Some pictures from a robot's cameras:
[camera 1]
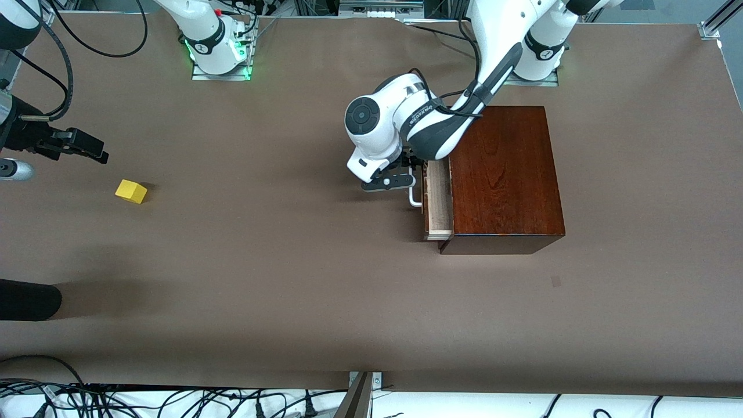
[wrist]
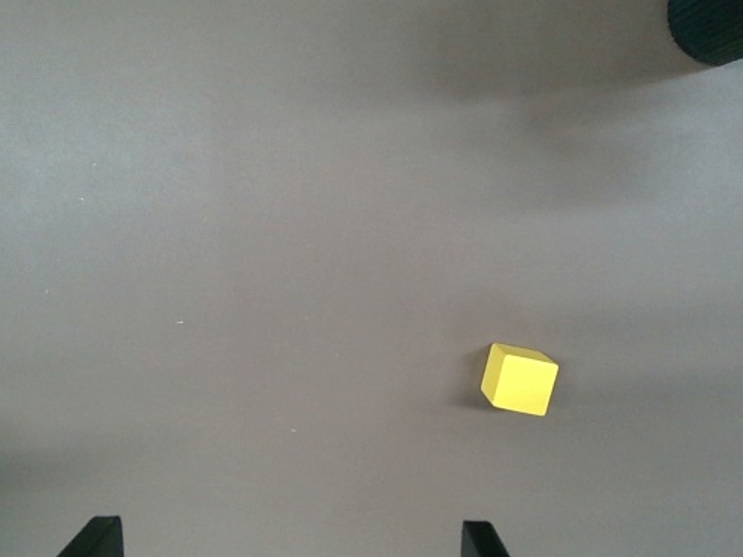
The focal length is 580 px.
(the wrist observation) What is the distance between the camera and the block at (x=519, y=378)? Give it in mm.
511 mm

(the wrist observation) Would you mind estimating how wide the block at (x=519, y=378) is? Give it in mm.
64 mm

